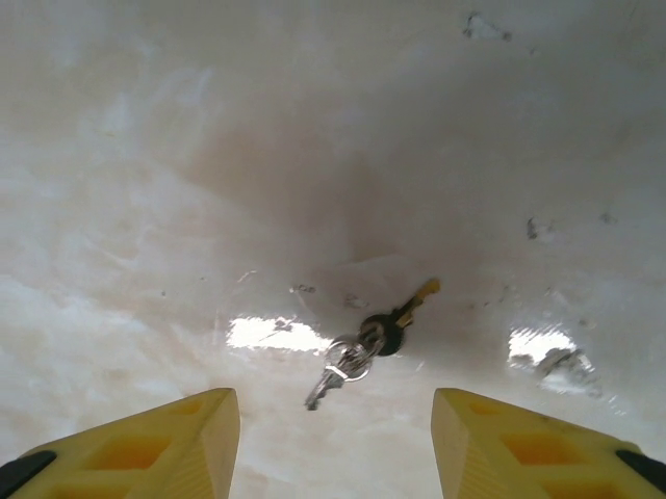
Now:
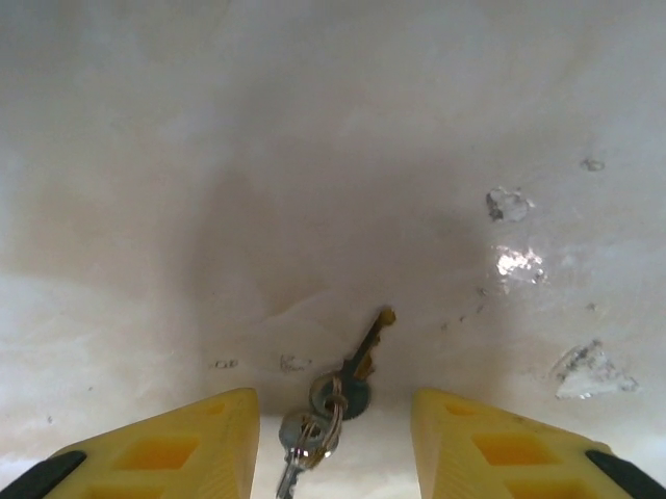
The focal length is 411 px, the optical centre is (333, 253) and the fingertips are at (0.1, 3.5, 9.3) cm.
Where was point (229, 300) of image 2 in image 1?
[326, 242]
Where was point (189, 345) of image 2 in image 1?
[285, 266]
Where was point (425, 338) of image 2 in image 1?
[455, 310]
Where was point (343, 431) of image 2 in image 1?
[373, 366]
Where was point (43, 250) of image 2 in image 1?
[213, 169]
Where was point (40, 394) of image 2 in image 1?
[165, 272]
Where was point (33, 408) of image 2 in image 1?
[155, 281]
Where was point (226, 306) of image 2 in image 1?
[322, 245]
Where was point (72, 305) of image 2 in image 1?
[215, 213]
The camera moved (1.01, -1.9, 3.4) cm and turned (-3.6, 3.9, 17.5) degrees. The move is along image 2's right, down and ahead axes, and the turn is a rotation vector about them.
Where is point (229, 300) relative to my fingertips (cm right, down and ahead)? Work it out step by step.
Match in image 1: (326, 242)
Lens distortion: small
Without the rotation = (326, 242) rotated by (3.6, -3.9, -17.5) degrees = (291, 223)
Disparity in y = 223 - 300 = -77 px
Pixels from centre = 223 - 253 = -30 px
Depth = (focal length · move down - pixels from centre · move ahead) / disparity = (411 · (-1.9) - (-30) · 3.4) / (-77) = (-780.9 - (-102)) / (-77) = -678.9 / (-77) = 8.8 cm
Right of the camera = (x - centre x) · depth / focal length = (229 - 333) · 8.8 / 411 = -2.2 cm
Down from the camera = (y - centre y) · depth / focal length = (300 - 253) · 8.8 / 411 = 1.0 cm
Offset = (right, down, depth) - fingertips = (-2.2, 1.0, 8.8) - (0.1, 3.5, 9.3) = (-2.3, -2.5, -0.5) cm
Between the fingers? no
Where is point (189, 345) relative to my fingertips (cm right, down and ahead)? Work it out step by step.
Match in image 1: (285, 266)
Lens distortion: small
Without the rotation = (285, 266) rotated by (3.6, -3.9, -17.5) degrees = (259, 259)
Disparity in y = 259 - 345 = -86 px
Pixels from centre = 259 - 253 = 6 px
Depth = (focal length · move down - pixels from centre · move ahead) / disparity = (411 · (-1.9) - 6 · 3.4) / (-86) = (-780.9 - 20.4) / (-86) = -801.3 / (-86) = 9.3 cm
Right of the camera = (x - centre x) · depth / focal length = (189 - 333) · 9.3 / 411 = -3.3 cm
Down from the camera = (y - centre y) · depth / focal length = (345 - 253) · 9.3 / 411 = 2.1 cm
Offset = (right, down, depth) - fingertips = (-3.3, 2.1, 9.3) - (0.1, 3.5, 9.3) = (-3.4, -1.4, 0.0) cm
Between the fingers? maybe
